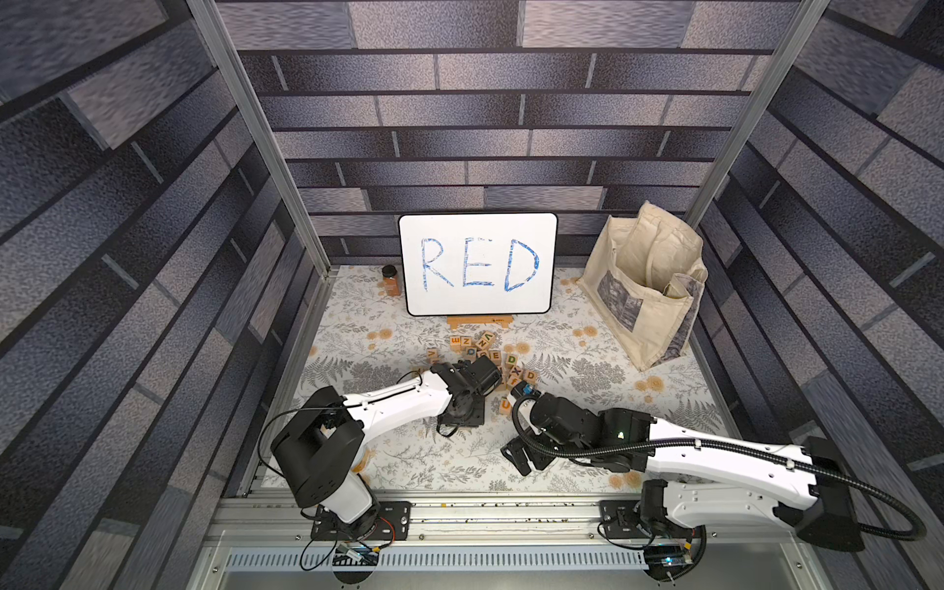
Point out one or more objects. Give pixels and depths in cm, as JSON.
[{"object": "beige canvas tote bag", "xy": [644, 273], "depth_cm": 105.5}, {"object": "wooden whiteboard stand", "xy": [454, 320], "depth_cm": 104.7}, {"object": "aluminium rail base", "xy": [751, 543], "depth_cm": 76.4}, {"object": "small brown spice jar", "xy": [391, 281], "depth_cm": 110.0}, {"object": "whiteboard with RED writing", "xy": [454, 264], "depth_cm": 97.9}]
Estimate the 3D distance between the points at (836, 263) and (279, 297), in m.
1.280
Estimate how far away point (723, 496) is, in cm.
55.7
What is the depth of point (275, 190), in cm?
99.6
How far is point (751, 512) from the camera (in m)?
0.511
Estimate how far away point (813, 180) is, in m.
0.712
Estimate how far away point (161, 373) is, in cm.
62.5
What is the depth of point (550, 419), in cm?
53.9
